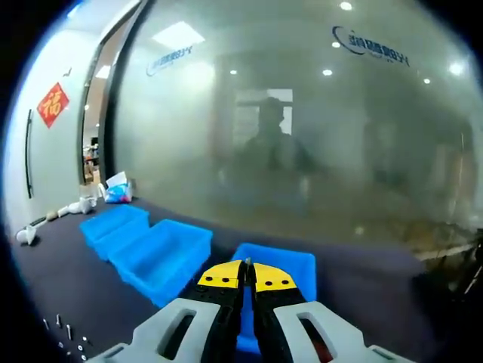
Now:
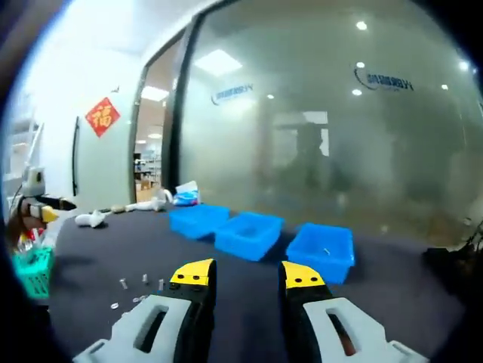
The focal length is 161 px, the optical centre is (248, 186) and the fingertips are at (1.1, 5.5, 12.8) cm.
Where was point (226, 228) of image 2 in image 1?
[138, 246]
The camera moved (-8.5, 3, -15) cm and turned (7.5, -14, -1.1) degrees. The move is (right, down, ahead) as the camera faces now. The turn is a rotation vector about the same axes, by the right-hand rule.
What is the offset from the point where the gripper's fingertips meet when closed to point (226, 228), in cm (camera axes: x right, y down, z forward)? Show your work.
Same point in image 1: (138, 246)
Lens distortion: too large to triangulate
Estimated depth ≈ 37.9 cm
Right of the camera ≈ -5.4 cm
Down from the camera ≈ 10.0 cm
Offset = (right, down, depth) - fingertips = (-5.4, 10.0, 37.9) - (1.1, 5.5, 12.8) = (-6.5, 4.5, 25.1) cm
Between the fingers? no
